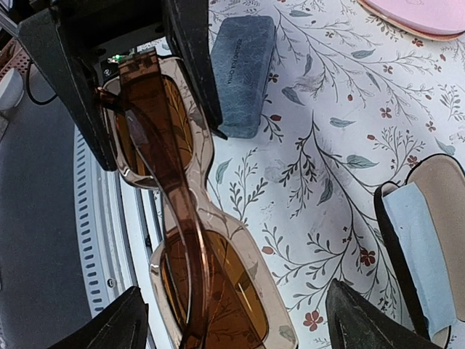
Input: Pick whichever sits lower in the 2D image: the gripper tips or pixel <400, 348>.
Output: pixel <400, 348>
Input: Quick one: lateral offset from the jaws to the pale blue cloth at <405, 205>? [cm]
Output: right 14.2
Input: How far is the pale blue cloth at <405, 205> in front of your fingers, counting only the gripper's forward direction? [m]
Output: 0.080
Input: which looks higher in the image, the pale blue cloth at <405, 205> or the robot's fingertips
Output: the pale blue cloth at <405, 205>
